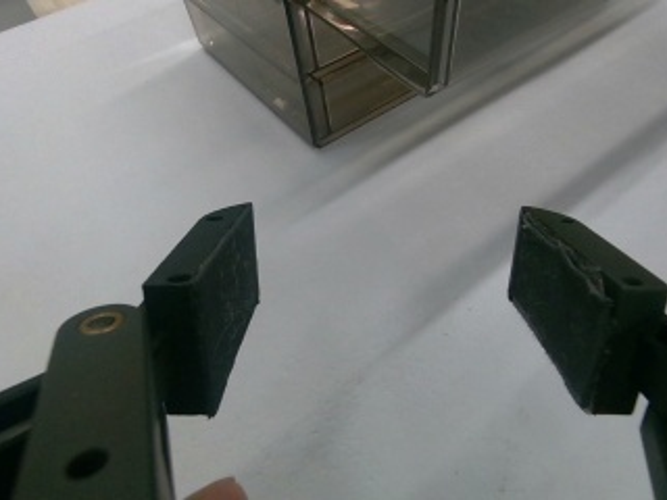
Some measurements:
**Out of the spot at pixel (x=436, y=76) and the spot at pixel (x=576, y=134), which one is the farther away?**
the spot at pixel (x=576, y=134)

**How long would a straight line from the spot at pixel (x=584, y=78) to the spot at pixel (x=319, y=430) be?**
about 21.8 centimeters

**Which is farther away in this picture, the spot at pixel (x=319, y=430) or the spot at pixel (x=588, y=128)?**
the spot at pixel (x=588, y=128)

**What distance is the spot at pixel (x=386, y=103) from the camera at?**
about 22.4 centimeters

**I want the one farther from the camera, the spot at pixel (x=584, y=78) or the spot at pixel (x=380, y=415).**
the spot at pixel (x=584, y=78)

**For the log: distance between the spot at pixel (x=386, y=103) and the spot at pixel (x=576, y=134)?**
about 9.1 centimeters

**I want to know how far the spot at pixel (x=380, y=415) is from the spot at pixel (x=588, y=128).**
about 16.6 centimeters

